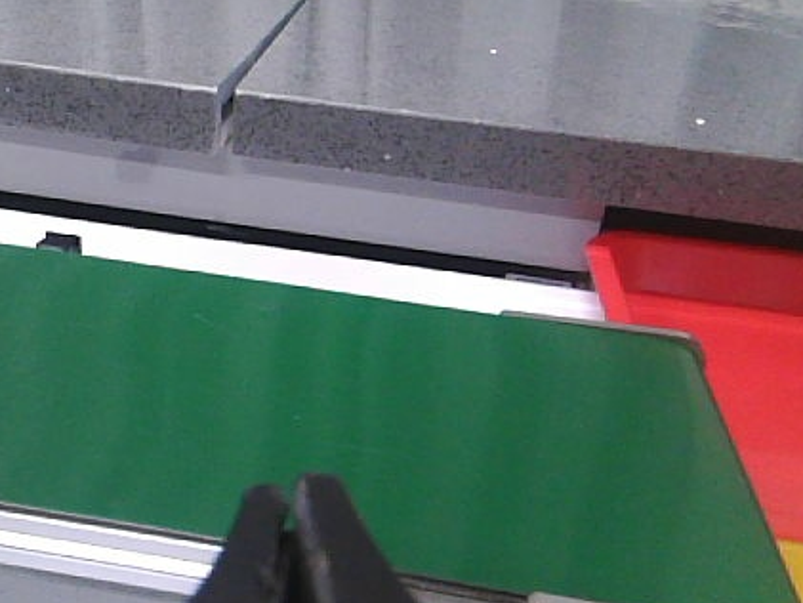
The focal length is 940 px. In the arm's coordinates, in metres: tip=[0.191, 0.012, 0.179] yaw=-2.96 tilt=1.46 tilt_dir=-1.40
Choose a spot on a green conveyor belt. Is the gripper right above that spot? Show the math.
Green conveyor belt: pixel (521, 455)
Where the gripper would land: below the image
Offset right in the image: about 0.077 m
Offset up in the image: about 0.156 m
Image right, in the arm's axes = (cos(yaw), sin(yaw)) = (cos(-2.96), sin(-2.96)) = (-0.984, -0.181)
Image up, in the arm's axes = (-sin(yaw), cos(yaw)) = (0.181, -0.984)
Move = offset right * image right + offset up * image up = 0.077 * (-0.984, -0.181) + 0.156 * (0.181, -0.984) = (-0.048, -0.167) m
Target = tip + move = (0.191, 0.012) + (-0.048, -0.167) = (0.143, -0.155) m
Length of the move = sqrt((-0.048)^2 + (-0.167)^2) = 0.174 m
Lined up (within 0.02 m)? 0.174 >= 0.02, so no
